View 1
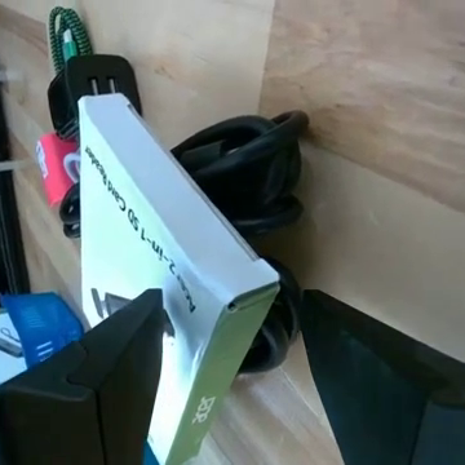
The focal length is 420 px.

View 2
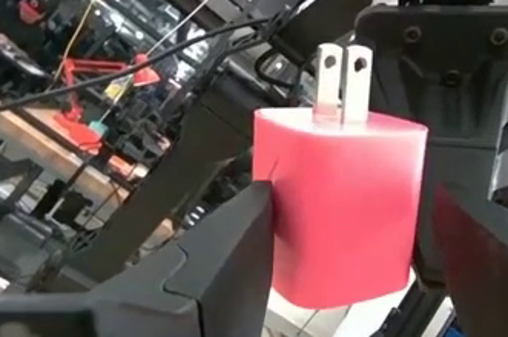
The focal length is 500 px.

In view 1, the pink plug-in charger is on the left.
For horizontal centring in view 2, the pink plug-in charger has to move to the left.
